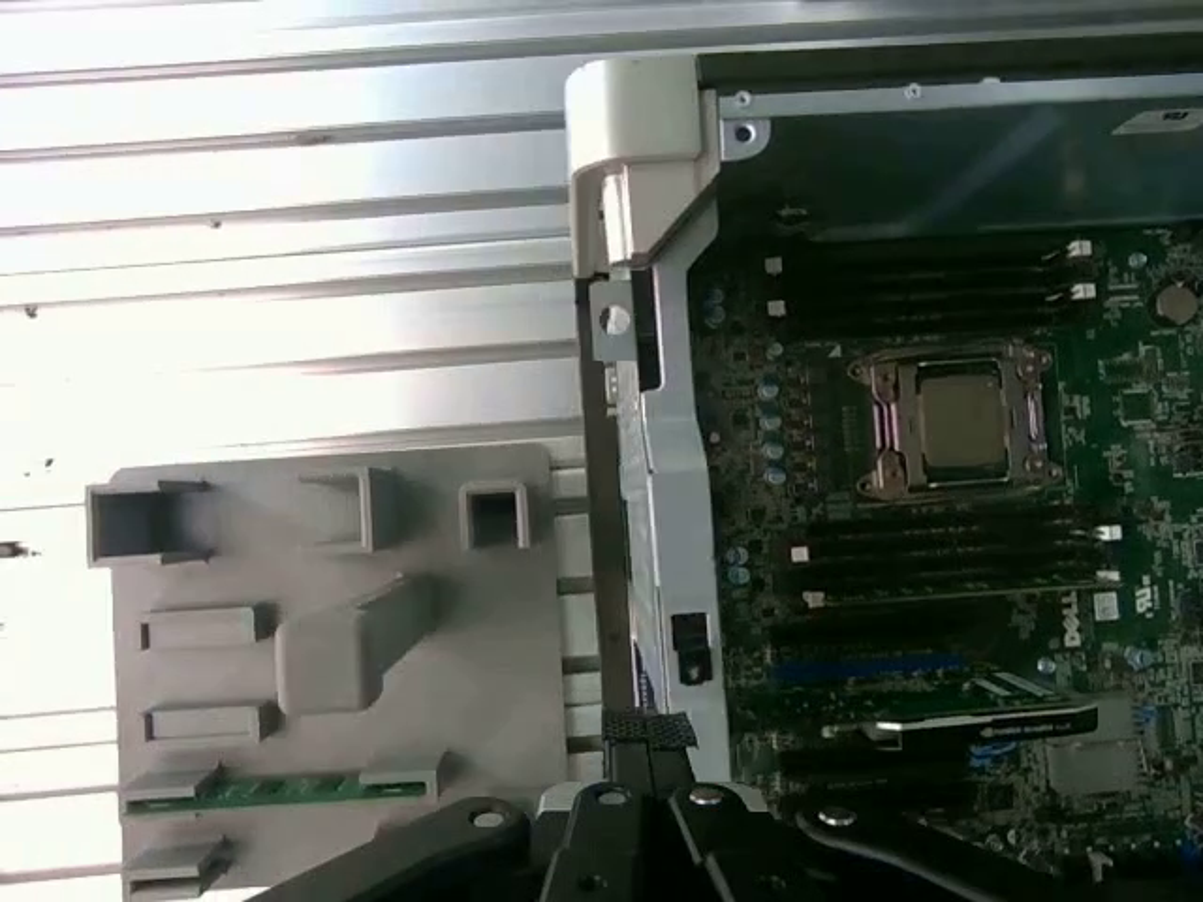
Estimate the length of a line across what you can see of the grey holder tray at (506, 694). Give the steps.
Real size ≈ 21.8 cm
Edges: (114, 688), (561, 638)
Apparent size = sqrt((561 - 114)^2 + (688 - 638)^2) = 450 px
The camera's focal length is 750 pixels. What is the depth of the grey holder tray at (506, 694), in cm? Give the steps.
Distance = focal length * real size / apparent size = 750 * 21.8 / 450 = 36.3 cm
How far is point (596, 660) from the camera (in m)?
0.373
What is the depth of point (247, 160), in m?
0.377
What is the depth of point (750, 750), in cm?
35.4
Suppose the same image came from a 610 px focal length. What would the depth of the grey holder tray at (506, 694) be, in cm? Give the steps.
Distance = focal length * real size / apparent size = 610 * 21.8 / 450 = 29.6 cm
